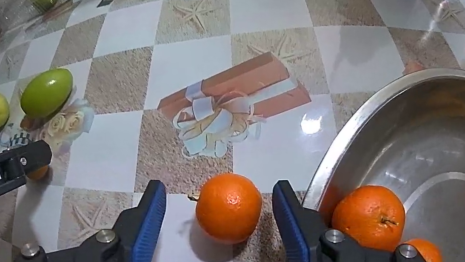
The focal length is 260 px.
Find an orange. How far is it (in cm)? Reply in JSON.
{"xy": [230, 202], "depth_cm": 11.5}
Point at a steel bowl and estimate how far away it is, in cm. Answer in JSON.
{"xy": [431, 152], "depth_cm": 12.8}
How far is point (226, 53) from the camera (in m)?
0.193
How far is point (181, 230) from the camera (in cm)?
14.6
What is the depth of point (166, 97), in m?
0.189
